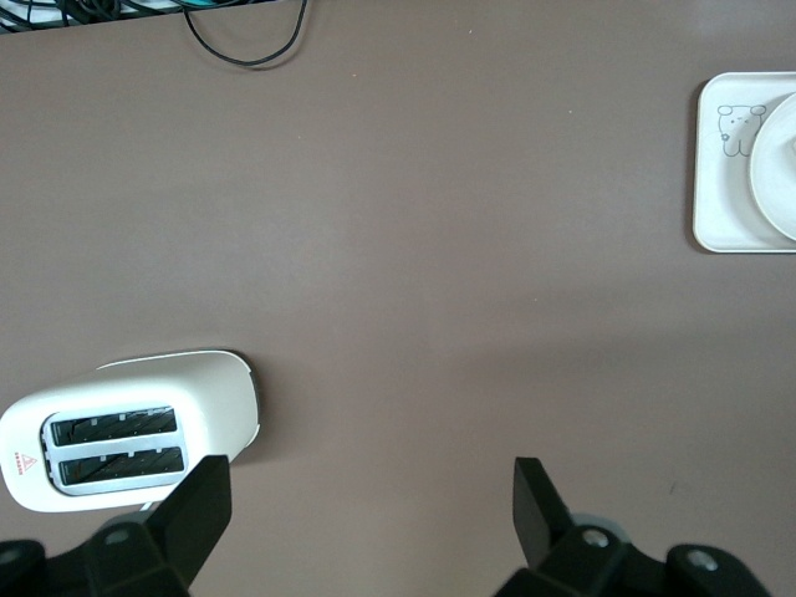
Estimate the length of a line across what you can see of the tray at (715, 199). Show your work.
True span: about 22.2 cm
Edge pixels: (745, 72), (745, 251)
Apparent span = 251 - 72 = 179 px
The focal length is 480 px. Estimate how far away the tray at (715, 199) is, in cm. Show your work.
Distance from the camera = focal length * true span / apparent span = 480 * 22.2 / 179 = 59.5 cm
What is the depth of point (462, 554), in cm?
64.7
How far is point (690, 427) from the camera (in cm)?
63.2
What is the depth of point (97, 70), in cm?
60.6
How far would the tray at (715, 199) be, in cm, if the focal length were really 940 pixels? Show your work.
Distance from the camera = focal length * true span / apparent span = 940 * 22.2 / 179 = 116.6 cm
